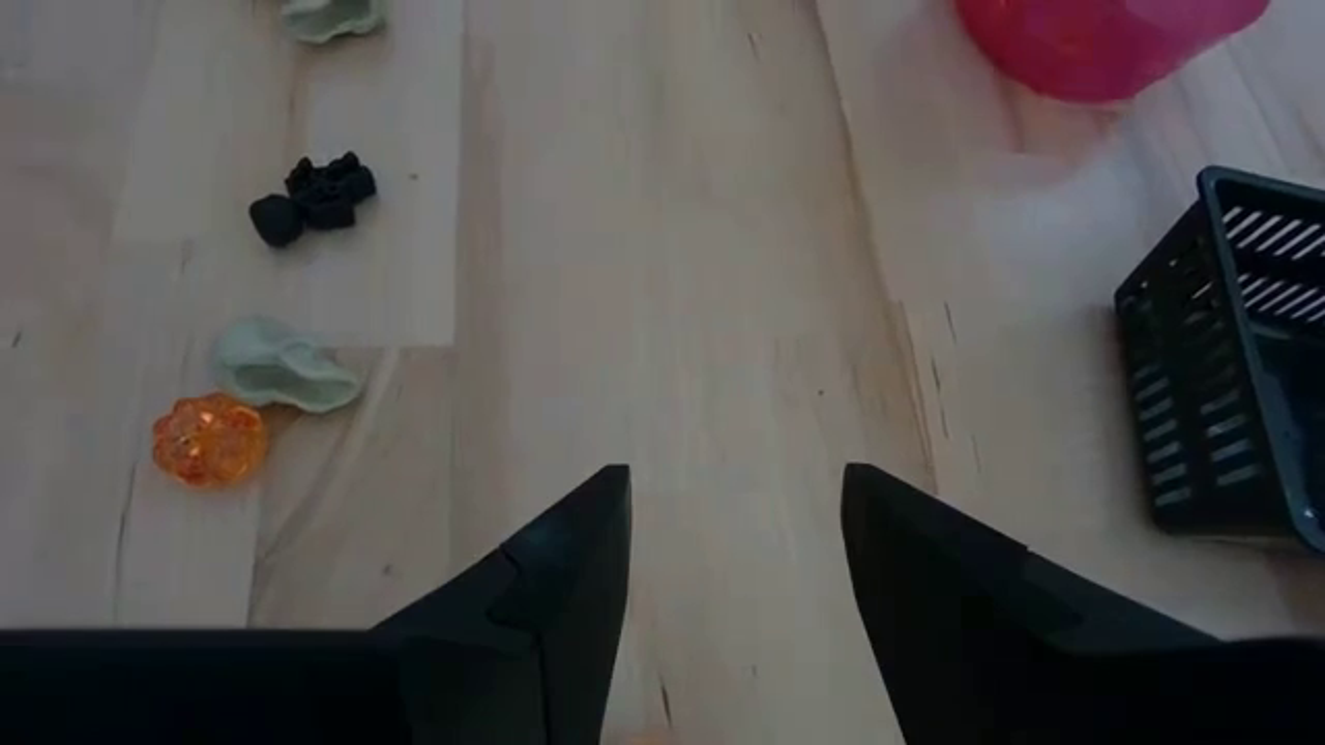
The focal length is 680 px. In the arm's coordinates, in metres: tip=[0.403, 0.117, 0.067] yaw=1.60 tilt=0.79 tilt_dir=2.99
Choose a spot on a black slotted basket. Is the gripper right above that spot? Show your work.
Black slotted basket: pixel (1222, 299)
Where the gripper would land: (657, 561)
Offset right in the image ≈ 0.150 m
Offset up in the image ≈ 0.067 m
Image right, in the arm's axes = (cos(yaw), sin(yaw)) = (cos(1.60), sin(1.60)) = (-0.029, 1.000)
Image up, in the arm's axes = (-sin(yaw), cos(yaw)) = (-1.000, -0.029)
Move = offset right × image right + offset up × image up = 0.150 × (-0.029, 1.000) + 0.067 × (-1.000, -0.029) = (-0.071, 0.148) m
New position = tip + move = (0.403, 0.117) + (-0.071, 0.148) = (0.332, 0.265) m
Distance to move = √((-0.071)² + 0.148²) = 0.164 m
Lined up (within 0.02 m)? 0.164 ≥ 0.02, so no
